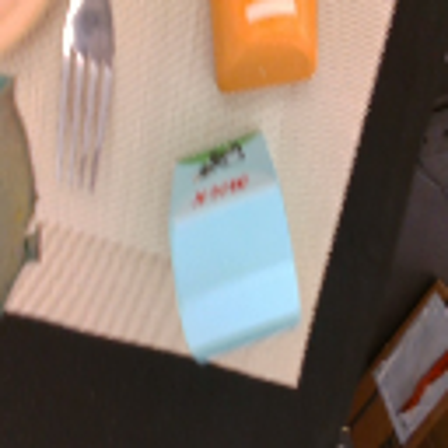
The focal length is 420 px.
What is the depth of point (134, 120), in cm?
23.8
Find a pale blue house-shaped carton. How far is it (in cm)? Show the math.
Location: (232, 260)
Edge pixels: (173, 256), (287, 237)
Apparent span = sqrt((287 - 173)**2 + (256 - 237)**2) = 116 px
Actual span ~ 5.4 cm
Depth = focal length * actual span / apparent span = 420 * 5.4 / 116 = 19.6 cm
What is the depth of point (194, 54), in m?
0.229
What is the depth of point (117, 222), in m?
0.254
